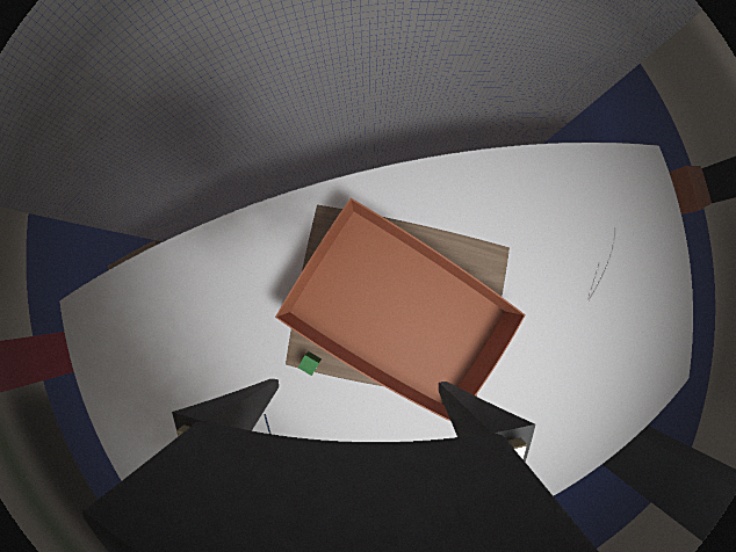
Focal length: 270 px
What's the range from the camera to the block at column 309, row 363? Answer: about 37.9 cm
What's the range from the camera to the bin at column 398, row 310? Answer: about 40.2 cm
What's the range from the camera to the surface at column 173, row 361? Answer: about 40.5 cm
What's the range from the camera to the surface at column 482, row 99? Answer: about 64.2 cm
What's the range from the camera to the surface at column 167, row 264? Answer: about 41.0 cm
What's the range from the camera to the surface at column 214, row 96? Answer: about 40.1 cm
